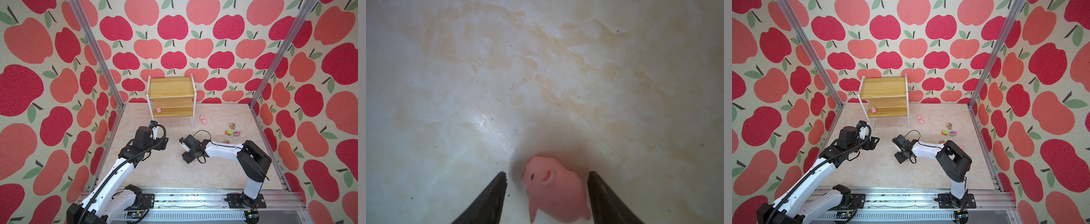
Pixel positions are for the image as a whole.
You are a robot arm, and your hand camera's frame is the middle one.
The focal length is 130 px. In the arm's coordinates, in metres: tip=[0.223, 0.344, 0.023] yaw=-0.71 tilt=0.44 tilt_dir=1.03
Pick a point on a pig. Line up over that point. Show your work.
Pig: pixel (555, 192)
Spot straight below the gripper: (545, 177)
Error right in the image ≈ 0.008 m
Error up in the image ≈ 0.000 m
Image right, in the arm's axes = (cos(yaw), sin(yaw)) = (cos(-0.71), sin(-0.71)) = (0.758, -0.652)
Image up, in the arm's axes = (-sin(yaw), cos(yaw)) = (0.652, 0.758)
Move = error right × image right + error up × image up = 0.008 × (0.758, -0.652) + 0.000 × (0.652, 0.758) = (0.006, -0.005) m
Goal = tip + move = (0.223, 0.344) + (0.006, -0.005) = (0.229, 0.339) m
Length of the move = √(0.006² + (-0.005)²) = 0.008 m
Already lined up (within 0.02 m)? 0.008 < 0.02, so yes
